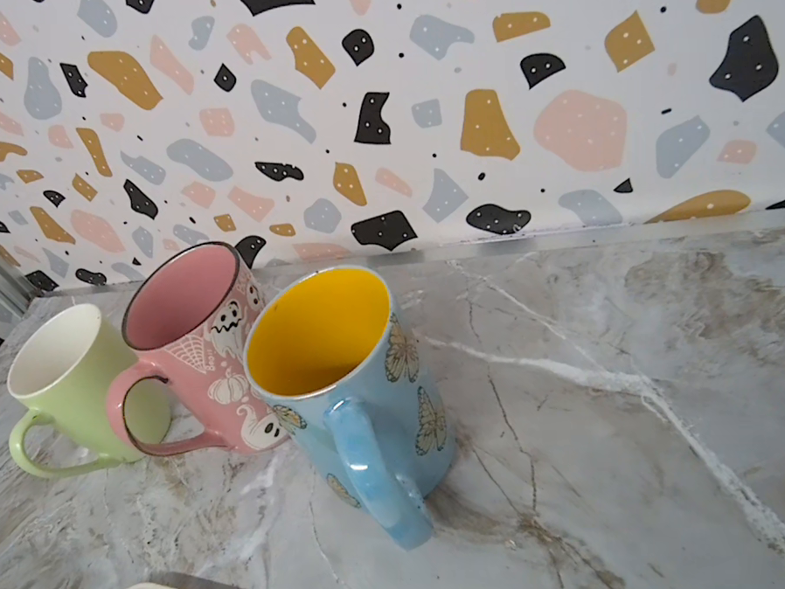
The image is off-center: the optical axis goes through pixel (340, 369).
Q: Locate the mug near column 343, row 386 in 3D relative to the camera. Output x, y, z in millimetres, where the axes are x right, y up, z backward.
A: (4, -5, -269)
